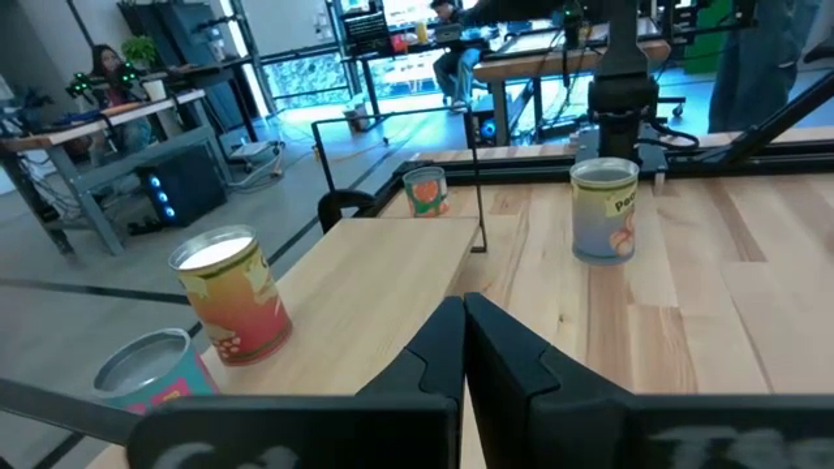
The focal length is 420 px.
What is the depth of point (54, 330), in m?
2.133
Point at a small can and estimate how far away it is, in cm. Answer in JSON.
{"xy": [603, 176], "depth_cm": 45.3}
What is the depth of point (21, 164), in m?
3.019
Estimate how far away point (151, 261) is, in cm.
264.9
